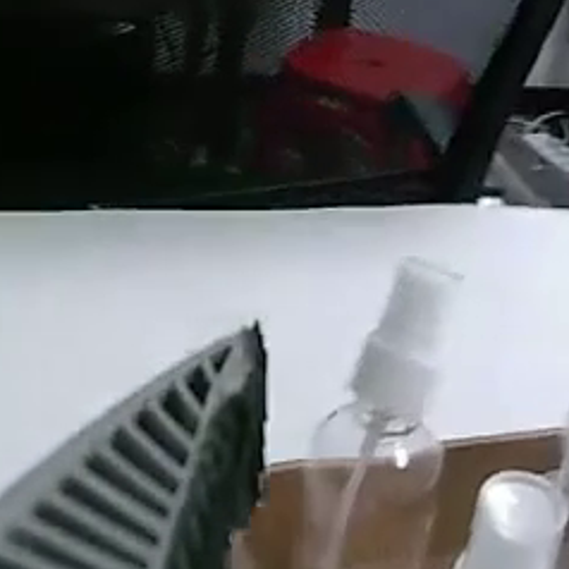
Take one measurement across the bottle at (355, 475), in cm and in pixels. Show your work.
Real size ≈ 3.9 cm
Endpoints: (306, 471), (437, 484)
Size in pixels = √((437 − 306)² + (484 − 471)²) = 132 px
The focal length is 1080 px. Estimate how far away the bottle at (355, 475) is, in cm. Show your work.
Depth = focal length × real size / size in pixels = 1080 × 3.9 / 132 = 31.9 cm
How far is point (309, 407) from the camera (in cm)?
46.3
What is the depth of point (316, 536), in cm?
31.9
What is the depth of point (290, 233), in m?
0.59
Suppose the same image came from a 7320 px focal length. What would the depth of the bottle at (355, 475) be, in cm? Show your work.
Depth = focal length × real size / size in pixels = 7320 × 3.9 / 132 = 216.3 cm
